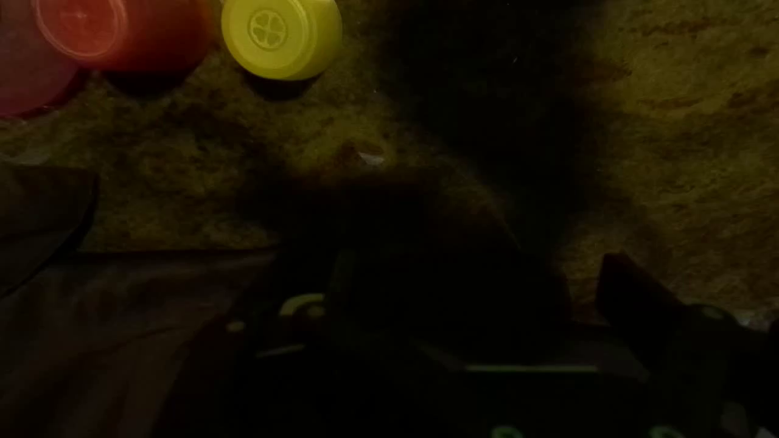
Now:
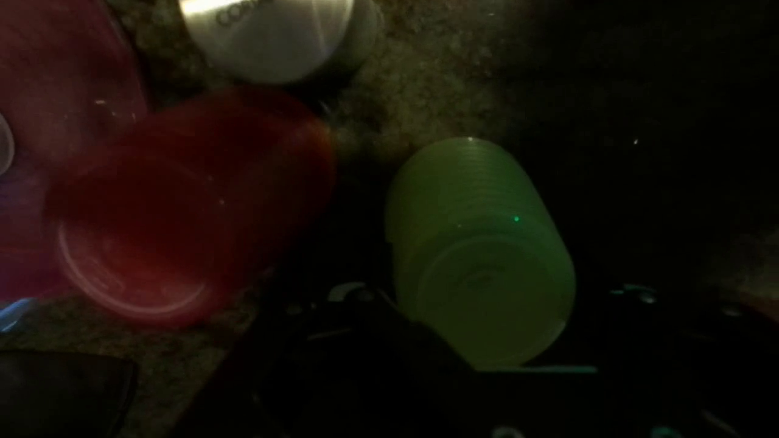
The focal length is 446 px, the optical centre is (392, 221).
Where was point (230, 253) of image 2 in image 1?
[126, 23]
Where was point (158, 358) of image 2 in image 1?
[111, 168]
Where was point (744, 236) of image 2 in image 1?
[474, 54]
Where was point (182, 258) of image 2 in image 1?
[101, 23]
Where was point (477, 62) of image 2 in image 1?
out of view
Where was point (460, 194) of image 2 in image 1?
out of view
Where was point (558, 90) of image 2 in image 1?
out of view
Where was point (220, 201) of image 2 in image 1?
out of view
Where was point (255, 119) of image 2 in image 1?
out of view
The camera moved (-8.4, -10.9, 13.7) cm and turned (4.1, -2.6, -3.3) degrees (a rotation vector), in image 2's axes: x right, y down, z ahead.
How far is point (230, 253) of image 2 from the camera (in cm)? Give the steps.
Match in image 1: (126, 23)
Lens distortion: small
Without the rotation = (126, 23) rotated by (-4.1, 2.6, 3.3) degrees = (170, 51)
Parallax in y = 51 - 253 = -202 px
Pixels from centre = 51 - 221 = -170 px
Depth = (focal length × move down - pixels from centre × move ahead) / parallax = (446 × (-10.9) - (-170) × 13.7) / (-202) = (-4861.4 - (-2329)) / (-202) = -2532.4 / (-202) = 12.5 cm
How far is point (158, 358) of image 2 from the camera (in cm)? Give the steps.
Match in image 1: (111, 168)
Lens distortion: small
Without the rotation = (111, 168) rotated by (-4.1, 2.6, 3.3) degrees = (143, 186)
Parallax in y = 186 - 358 = -172 px
Pixels from centre = 186 - 221 = -35 px
Depth = (focal length × move down - pixels from centre × move ahead) / parallax = (446 × (-10.9) - (-35) × 13.7) / (-172) = (-4861.4 - (-479.5)) / (-172) = -4381.9 / (-172) = 25.5 cm
